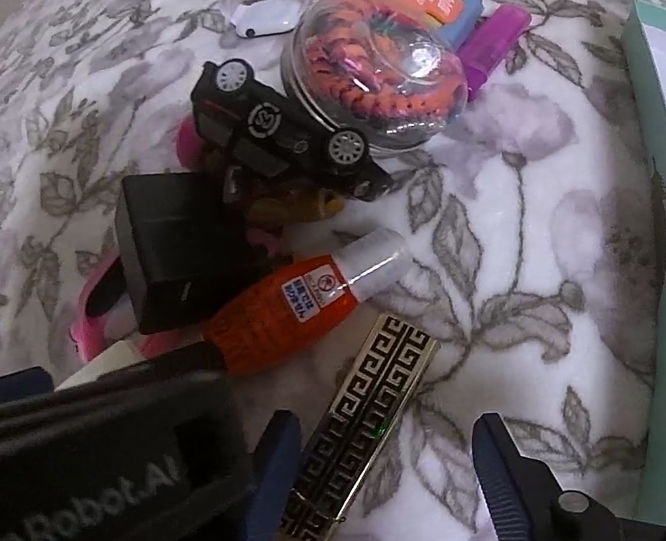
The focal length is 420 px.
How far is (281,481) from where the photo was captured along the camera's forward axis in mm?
95

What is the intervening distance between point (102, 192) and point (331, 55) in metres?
0.147

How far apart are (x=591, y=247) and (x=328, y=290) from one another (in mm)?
98

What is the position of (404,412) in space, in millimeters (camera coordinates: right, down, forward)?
(23, 46, 130)

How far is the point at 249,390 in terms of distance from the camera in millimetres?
144

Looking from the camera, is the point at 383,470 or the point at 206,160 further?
the point at 206,160

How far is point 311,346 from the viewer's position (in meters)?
0.145

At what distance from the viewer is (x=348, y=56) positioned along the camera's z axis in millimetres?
128

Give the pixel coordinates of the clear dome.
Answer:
(378,65)

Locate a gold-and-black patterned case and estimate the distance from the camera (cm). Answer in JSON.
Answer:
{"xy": [369, 422], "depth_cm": 11.7}

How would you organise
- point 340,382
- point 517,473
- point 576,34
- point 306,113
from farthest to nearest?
point 576,34, point 340,382, point 306,113, point 517,473

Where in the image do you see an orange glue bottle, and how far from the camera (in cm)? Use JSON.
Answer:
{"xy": [295, 307], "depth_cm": 13.2}

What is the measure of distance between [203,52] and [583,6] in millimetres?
233

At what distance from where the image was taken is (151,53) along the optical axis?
0.807 feet

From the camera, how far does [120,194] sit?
134 millimetres

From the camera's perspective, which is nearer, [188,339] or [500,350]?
[500,350]

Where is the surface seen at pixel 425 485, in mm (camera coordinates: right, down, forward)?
(29, 69, 119)

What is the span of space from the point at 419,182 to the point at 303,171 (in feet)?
0.194

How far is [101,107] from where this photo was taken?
23.7cm

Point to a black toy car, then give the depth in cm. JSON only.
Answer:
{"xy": [282, 135], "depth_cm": 11.7}

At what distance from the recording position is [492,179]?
15.3cm
